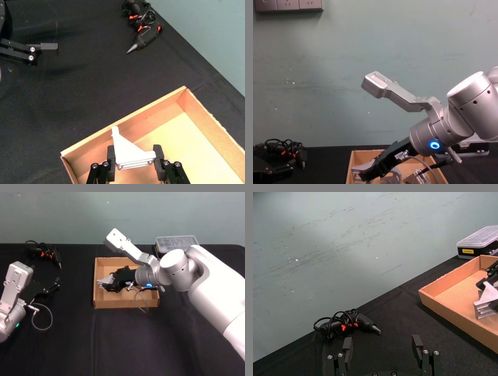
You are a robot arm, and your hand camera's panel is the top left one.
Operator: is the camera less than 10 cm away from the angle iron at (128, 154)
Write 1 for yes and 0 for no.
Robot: 0
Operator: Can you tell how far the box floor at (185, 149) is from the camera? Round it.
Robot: 24 cm
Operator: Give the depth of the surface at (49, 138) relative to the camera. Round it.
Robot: 22 cm
